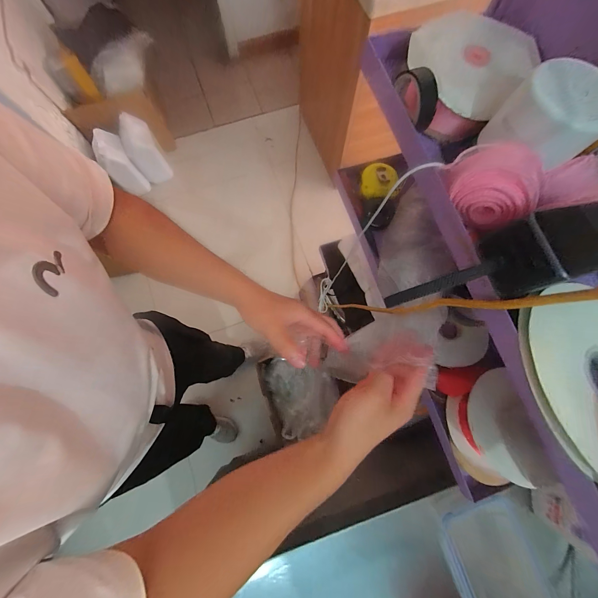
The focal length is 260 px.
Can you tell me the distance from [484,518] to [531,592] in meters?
0.096

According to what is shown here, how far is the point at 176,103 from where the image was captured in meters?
1.450

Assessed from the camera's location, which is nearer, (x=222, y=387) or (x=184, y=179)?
(x=222, y=387)

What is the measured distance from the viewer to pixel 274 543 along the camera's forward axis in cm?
23.2

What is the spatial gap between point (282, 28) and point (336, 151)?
736 millimetres

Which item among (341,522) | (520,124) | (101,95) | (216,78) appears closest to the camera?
(520,124)

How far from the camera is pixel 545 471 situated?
30.7 centimetres

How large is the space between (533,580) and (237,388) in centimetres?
104.1

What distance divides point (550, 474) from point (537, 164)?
1.131 ft

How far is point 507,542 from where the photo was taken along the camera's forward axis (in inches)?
17.28

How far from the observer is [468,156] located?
231mm

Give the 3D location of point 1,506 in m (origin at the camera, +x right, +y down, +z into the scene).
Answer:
(-0.176, 0.123, 0.153)

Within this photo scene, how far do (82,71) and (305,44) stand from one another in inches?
39.01

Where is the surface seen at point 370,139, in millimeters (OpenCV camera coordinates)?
(337, -758, 1231)

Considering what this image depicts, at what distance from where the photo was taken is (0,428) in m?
0.159

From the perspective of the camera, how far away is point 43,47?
0.991m

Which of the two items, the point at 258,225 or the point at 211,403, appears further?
the point at 258,225

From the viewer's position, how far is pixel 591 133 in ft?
0.634

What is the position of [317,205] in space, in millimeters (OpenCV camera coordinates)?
(110, -541, 1501)

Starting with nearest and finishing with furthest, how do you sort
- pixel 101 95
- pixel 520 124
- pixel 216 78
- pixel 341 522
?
pixel 520 124 < pixel 341 522 < pixel 101 95 < pixel 216 78

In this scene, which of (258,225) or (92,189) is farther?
(258,225)

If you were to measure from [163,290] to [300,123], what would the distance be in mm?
1177

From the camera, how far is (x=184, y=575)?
210mm
